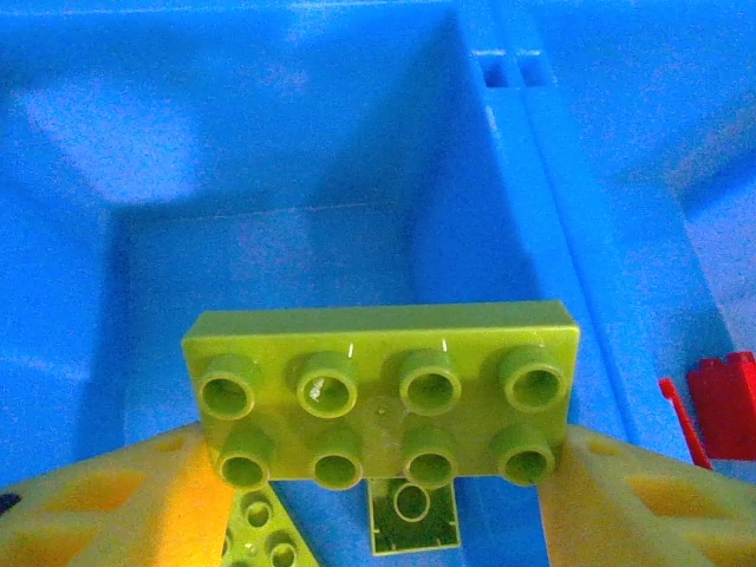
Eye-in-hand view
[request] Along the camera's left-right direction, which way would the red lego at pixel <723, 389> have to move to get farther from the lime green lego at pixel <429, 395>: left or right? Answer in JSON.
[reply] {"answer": "right"}
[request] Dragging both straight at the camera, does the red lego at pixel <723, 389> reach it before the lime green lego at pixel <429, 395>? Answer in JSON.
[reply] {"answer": "no"}
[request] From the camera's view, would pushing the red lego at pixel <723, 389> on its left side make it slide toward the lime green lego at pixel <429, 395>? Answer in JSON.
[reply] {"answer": "no"}
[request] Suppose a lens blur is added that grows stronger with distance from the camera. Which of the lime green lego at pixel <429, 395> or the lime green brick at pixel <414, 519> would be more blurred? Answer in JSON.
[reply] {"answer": "the lime green brick"}
